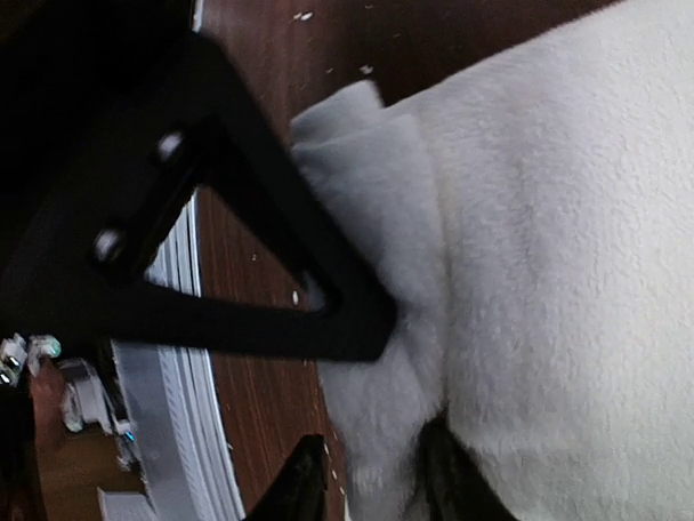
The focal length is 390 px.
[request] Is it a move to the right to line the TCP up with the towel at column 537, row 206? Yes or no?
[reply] Yes
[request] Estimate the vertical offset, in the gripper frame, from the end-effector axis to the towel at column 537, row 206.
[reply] Up: 64 mm
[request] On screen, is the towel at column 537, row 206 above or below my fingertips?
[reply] Above
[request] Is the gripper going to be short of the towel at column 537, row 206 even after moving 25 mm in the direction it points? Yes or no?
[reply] No
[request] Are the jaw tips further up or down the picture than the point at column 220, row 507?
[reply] Up
